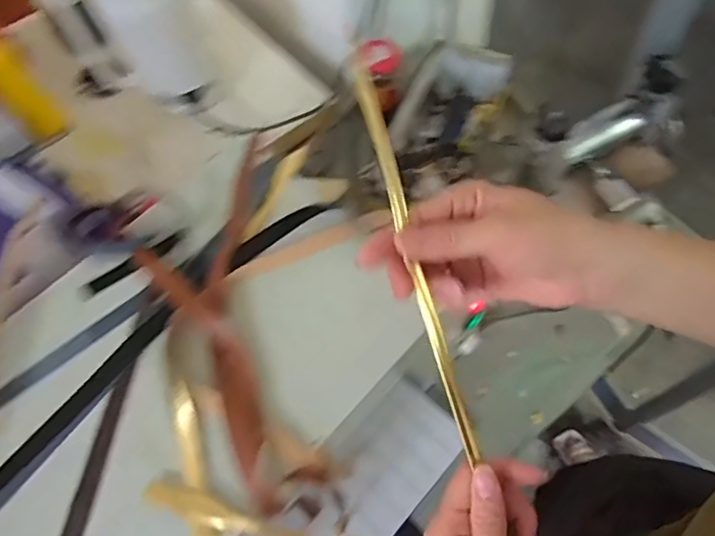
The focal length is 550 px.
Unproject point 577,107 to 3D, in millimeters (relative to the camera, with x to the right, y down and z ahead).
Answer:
(376, -274, 901)

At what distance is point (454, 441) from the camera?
67.9 cm

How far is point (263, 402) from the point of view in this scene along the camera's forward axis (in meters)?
0.47

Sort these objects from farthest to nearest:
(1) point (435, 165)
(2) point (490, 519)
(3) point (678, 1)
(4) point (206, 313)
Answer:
(1) point (435, 165) > (3) point (678, 1) > (4) point (206, 313) > (2) point (490, 519)

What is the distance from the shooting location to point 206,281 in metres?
0.51

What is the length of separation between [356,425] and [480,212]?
0.48 meters

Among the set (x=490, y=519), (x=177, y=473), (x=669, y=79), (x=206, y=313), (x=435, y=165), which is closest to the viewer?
(x=490, y=519)

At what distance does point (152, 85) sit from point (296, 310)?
1.810 feet

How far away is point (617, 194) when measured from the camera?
62.7 cm

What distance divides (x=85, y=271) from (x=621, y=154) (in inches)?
24.16

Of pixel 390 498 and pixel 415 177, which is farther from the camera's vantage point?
pixel 415 177

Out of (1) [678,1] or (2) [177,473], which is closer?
(2) [177,473]

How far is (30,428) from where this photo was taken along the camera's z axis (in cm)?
48.7

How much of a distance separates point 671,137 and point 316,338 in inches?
19.77

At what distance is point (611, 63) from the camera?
977 mm

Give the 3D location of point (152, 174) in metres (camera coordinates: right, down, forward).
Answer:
(-0.317, -0.145, 0.907)

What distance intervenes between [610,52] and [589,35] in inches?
2.42

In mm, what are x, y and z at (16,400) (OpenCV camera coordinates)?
(-282, 112, 492)

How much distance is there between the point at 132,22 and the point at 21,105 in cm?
22.0

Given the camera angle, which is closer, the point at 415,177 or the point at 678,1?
the point at 678,1

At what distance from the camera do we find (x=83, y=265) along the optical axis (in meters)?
0.54

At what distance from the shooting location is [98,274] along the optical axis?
53.8 cm

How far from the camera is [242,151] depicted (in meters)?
0.59
